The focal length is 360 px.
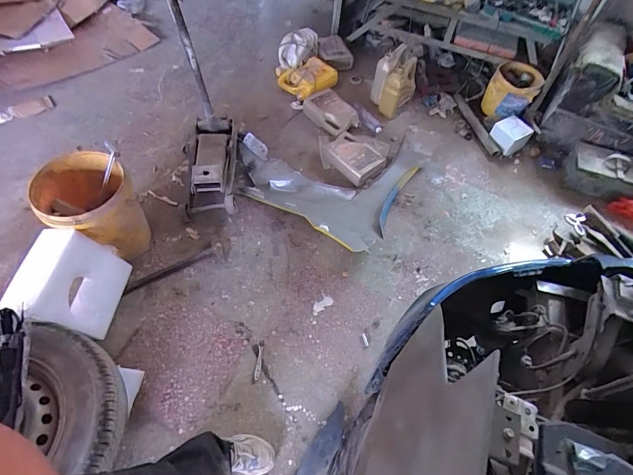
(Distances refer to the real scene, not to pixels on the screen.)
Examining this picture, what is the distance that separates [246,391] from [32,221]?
1.244 metres

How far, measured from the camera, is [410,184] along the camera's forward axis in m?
1.863

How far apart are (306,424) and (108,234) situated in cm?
98.0

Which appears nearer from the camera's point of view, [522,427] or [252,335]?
[522,427]

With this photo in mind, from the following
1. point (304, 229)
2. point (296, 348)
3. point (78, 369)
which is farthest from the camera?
point (304, 229)

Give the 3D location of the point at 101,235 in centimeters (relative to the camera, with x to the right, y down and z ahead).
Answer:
(-78.5, -0.6, 132.7)

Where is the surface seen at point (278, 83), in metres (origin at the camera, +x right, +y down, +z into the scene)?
(-0.233, -0.955, 2.243)

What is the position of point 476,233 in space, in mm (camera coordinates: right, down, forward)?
(763, -21, 1735)

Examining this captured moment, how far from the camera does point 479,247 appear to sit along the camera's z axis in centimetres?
168.9

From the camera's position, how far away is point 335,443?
115.6 centimetres

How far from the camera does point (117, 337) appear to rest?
1325 millimetres

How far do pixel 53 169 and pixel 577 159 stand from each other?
2428 millimetres

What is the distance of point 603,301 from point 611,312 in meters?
0.026

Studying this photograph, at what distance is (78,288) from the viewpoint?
1.274 meters

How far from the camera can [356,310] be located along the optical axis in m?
1.486

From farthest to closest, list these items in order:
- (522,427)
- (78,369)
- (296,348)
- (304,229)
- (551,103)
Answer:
(551,103) → (304,229) → (296,348) → (78,369) → (522,427)

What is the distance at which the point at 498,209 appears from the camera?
1834 mm

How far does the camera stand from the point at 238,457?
1.088m

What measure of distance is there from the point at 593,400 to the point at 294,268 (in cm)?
108.5

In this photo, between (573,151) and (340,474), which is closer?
(340,474)

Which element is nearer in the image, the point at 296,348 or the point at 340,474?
the point at 340,474

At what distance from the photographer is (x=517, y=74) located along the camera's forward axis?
6.952ft

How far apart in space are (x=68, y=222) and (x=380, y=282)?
3.881 ft
